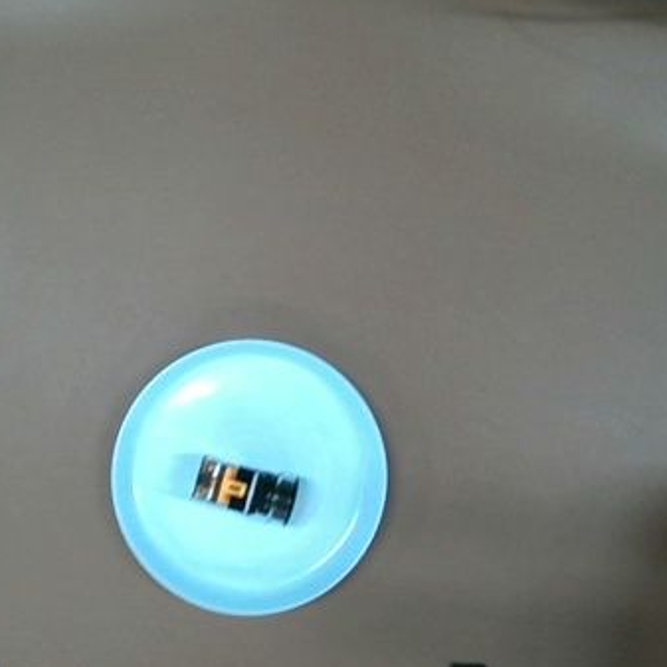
What's the camera's distance to the round pale blue plate? (Unit: centimetres) Just the number. 53.2
Does the round pale blue plate fit in 50 centimetres of space side to side? Return a boolean. True
